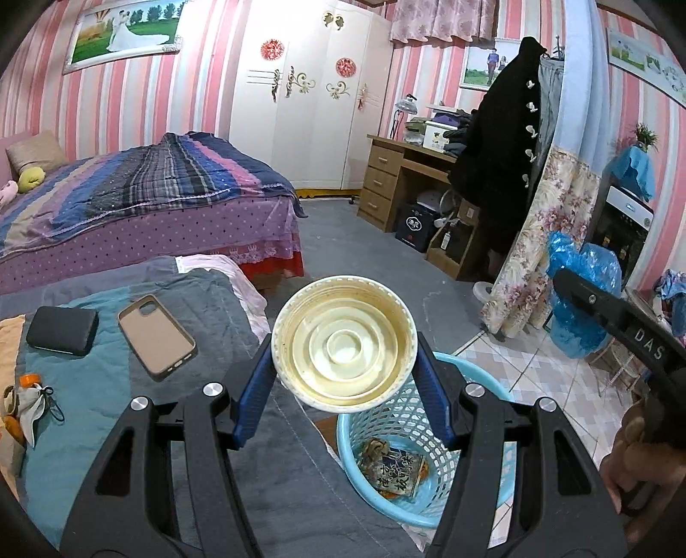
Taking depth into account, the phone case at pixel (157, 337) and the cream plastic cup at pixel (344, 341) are 30.2 centimetres apart.
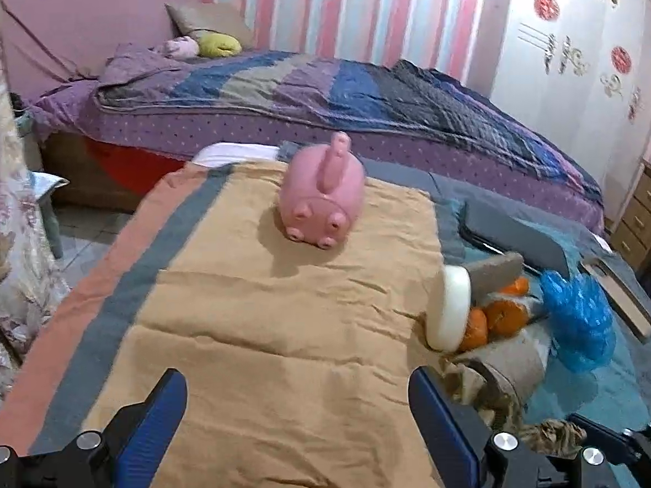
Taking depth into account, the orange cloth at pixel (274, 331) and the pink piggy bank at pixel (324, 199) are 11.4 centimetres apart.
